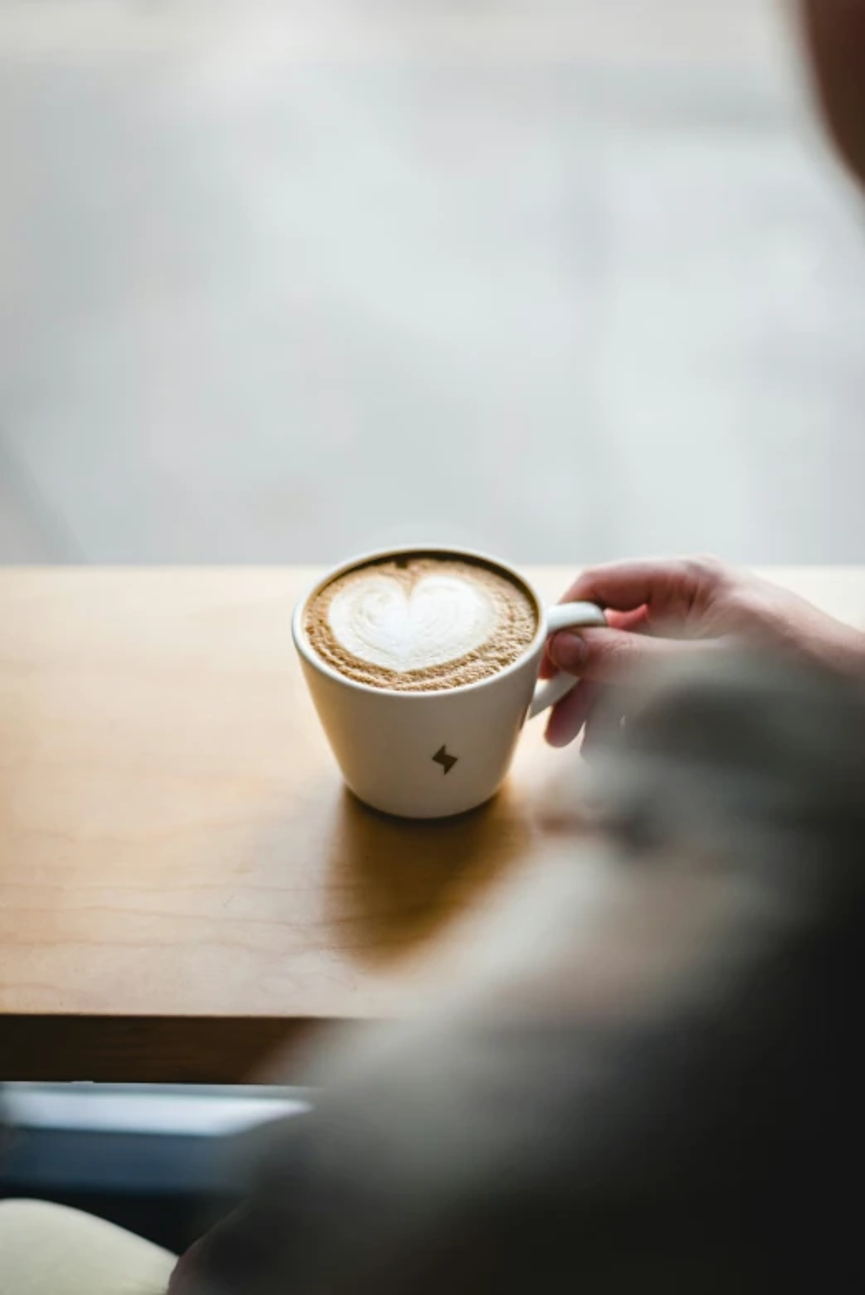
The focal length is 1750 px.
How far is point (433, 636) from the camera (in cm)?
62.0
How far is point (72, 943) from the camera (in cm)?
58.9
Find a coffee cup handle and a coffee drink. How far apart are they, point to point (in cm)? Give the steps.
Coffee cup handle: at (554, 626), depth: about 62.5 cm
Coffee drink: at (421, 621), depth: about 62.9 cm
Gap in the image plane: about 4.8 cm
Depth gap = 62.9 - 62.5 = 0.4 cm
Distance = sqrt(gap in the image plane^2 + depth gap^2) = sqrt(4.8^2 + 0.4^2) = 4.8 cm
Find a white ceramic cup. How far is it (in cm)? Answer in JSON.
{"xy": [434, 724], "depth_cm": 58.9}
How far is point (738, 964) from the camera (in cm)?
43.2
